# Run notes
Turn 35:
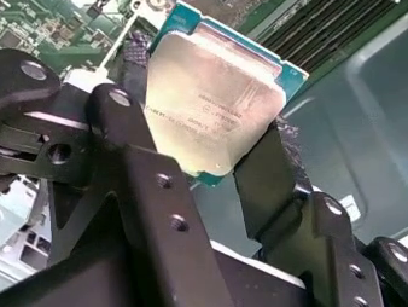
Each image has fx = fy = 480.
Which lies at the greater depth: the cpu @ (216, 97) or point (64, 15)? point (64, 15)
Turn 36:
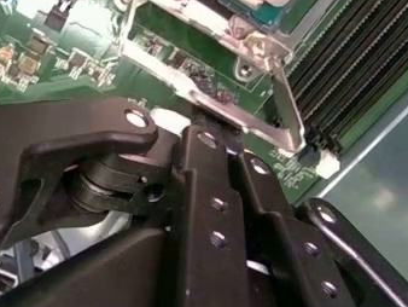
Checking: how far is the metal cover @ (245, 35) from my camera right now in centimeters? 18.5
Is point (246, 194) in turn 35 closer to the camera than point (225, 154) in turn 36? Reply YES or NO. NO
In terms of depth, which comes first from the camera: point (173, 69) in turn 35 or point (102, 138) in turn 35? point (102, 138) in turn 35
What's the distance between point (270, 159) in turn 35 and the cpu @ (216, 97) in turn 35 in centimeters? 2.5
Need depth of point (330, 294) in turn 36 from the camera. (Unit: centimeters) 8.8
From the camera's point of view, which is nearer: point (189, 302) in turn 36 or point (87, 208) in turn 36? point (189, 302) in turn 36
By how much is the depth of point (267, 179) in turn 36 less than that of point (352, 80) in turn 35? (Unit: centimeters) 17.2
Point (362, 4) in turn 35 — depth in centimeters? 28.8
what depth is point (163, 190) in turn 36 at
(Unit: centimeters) 11.6
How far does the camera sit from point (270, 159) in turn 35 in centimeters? 14.6
